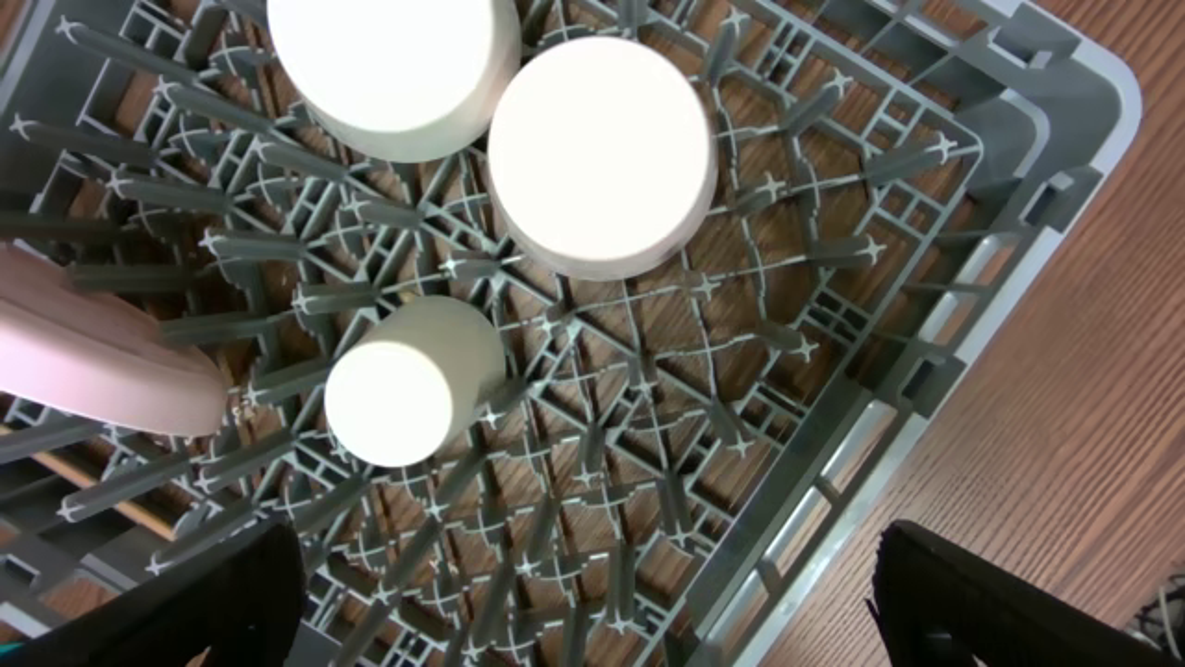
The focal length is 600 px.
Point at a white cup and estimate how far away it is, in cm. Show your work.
Position in the image: (413, 378)
Endpoints: (367, 335), (461, 429)
Span in the image = sqrt((461 - 367)^2 + (429 - 335)^2) = 133 px
Physical span: about 5.8 cm
Depth = focal length * physical span / span in the image = 600 * 5.8 / 133 = 26.2 cm
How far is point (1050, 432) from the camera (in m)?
0.357
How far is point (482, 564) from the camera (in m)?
0.382
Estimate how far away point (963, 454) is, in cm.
36.3
